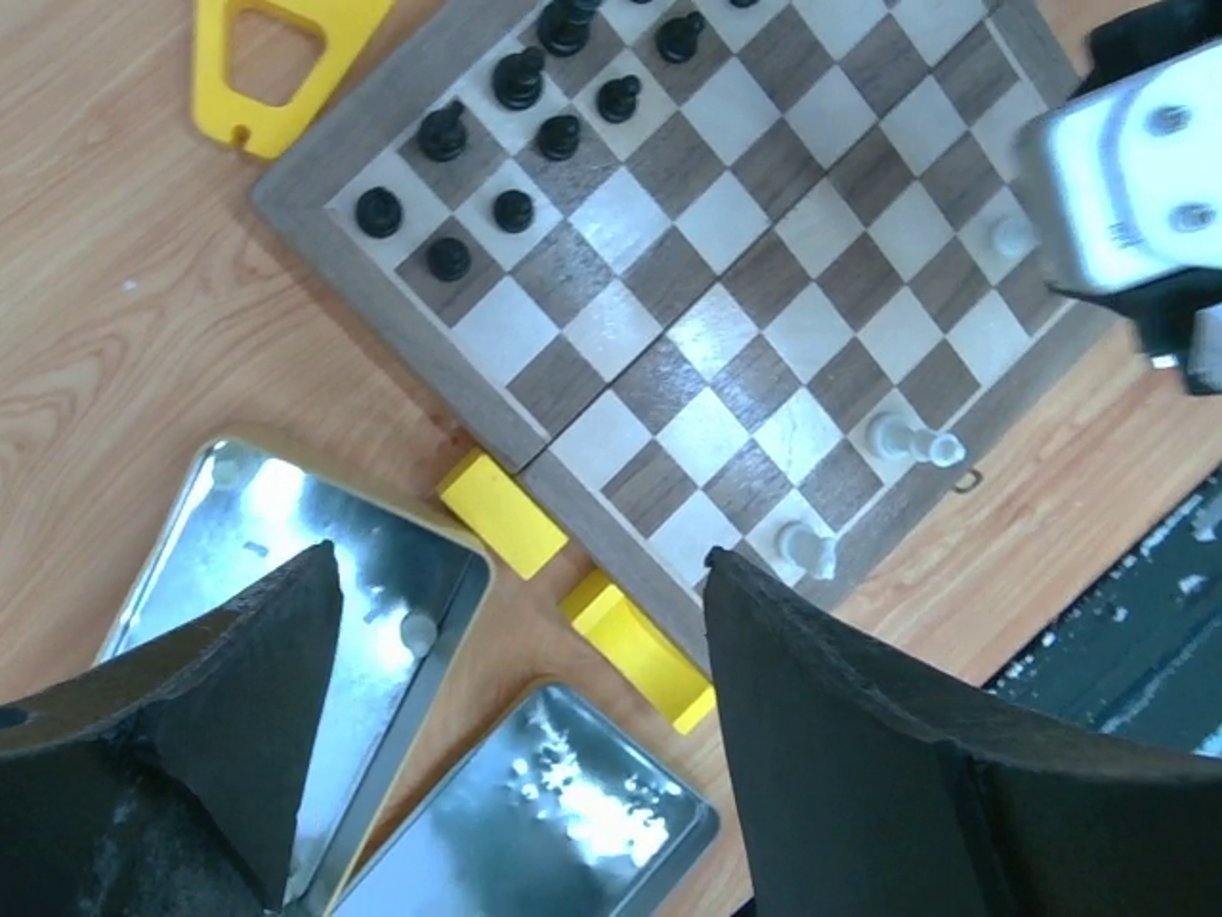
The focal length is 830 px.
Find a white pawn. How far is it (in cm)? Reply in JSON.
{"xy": [900, 440], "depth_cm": 33.9}
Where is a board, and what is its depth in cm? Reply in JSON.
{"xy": [755, 287], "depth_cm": 33.2}
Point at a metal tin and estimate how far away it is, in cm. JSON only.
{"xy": [564, 830], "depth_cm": 37.7}
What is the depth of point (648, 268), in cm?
32.3
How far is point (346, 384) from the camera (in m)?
0.333
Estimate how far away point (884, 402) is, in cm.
35.2
